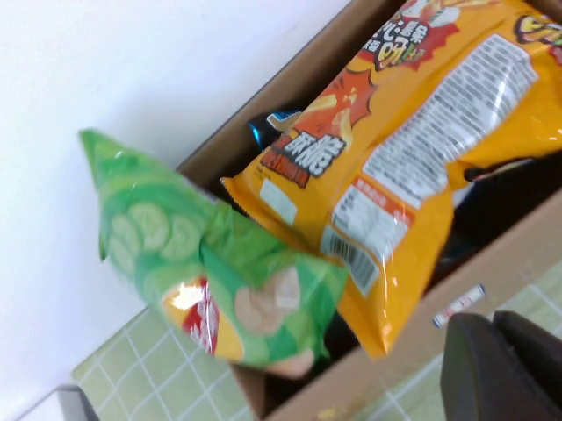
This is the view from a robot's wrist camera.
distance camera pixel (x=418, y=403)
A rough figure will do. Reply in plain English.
Looks like 0.45 m.
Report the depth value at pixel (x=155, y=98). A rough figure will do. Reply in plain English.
It's 0.38 m away.
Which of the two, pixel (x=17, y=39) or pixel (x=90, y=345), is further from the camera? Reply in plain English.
Pixel (x=90, y=345) lies farther out.
